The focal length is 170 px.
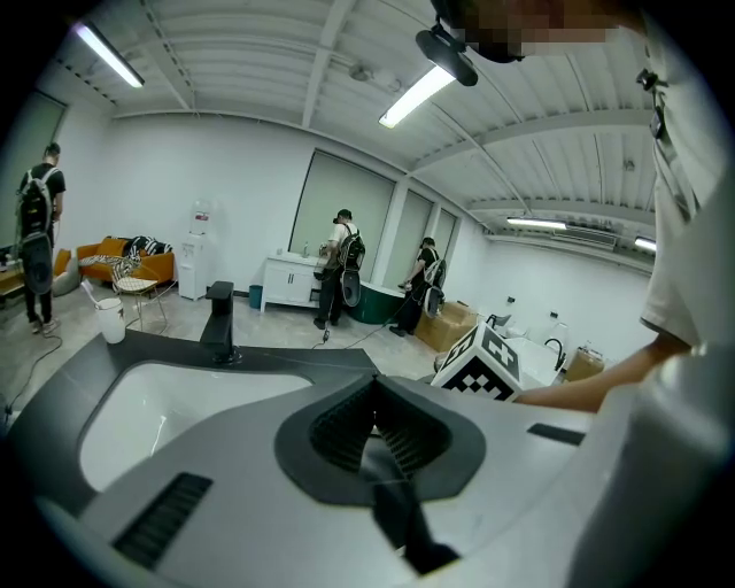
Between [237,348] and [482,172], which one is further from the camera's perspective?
[482,172]

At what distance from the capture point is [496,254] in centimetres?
400.5

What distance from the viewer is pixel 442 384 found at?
0.15m

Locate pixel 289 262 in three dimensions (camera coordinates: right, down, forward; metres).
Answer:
(-1.040, -0.376, 2.098)

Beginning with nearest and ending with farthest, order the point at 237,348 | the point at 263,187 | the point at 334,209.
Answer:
1. the point at 237,348
2. the point at 263,187
3. the point at 334,209

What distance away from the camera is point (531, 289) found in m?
3.20

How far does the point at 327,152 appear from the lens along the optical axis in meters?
2.29

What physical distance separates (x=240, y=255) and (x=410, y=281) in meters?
2.54

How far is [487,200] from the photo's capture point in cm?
291.2

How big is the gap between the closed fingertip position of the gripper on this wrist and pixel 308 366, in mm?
370

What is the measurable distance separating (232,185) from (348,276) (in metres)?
2.19

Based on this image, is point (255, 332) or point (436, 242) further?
point (436, 242)

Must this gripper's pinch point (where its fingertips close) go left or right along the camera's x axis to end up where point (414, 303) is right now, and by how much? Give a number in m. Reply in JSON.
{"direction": "right", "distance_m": 0.641}

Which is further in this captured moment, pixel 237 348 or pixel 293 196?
pixel 293 196

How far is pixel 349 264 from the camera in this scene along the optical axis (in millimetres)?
2021

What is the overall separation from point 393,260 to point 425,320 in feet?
4.56

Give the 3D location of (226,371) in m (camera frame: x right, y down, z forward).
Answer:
(-0.319, 0.178, 0.300)

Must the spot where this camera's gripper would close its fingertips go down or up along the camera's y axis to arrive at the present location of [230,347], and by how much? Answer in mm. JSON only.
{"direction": "down", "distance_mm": 75}

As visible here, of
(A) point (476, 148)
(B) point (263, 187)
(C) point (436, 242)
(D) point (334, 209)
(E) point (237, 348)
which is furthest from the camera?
(C) point (436, 242)

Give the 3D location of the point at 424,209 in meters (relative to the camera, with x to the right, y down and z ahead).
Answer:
(1.110, -1.709, 3.331)

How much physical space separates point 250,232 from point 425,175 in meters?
3.09

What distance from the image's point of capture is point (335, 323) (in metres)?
2.39

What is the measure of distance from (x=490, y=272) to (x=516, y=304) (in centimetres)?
108.5

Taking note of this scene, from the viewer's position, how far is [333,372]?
41.5 centimetres

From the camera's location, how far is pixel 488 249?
13.851ft

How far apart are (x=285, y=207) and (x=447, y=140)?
2.48m

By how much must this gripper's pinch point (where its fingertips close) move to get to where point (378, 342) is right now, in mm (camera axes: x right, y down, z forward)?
(91, 619, 2109)
